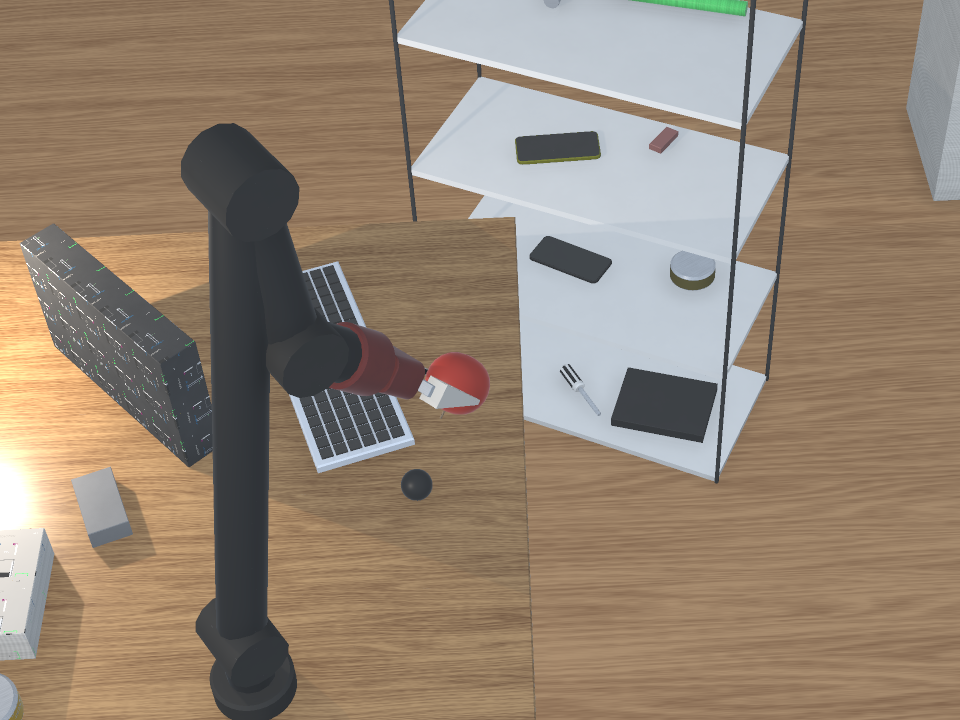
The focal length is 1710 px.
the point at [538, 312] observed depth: 3.2m
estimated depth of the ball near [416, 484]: 2.1m
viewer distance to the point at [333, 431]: 2.2m
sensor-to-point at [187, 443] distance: 2.2m
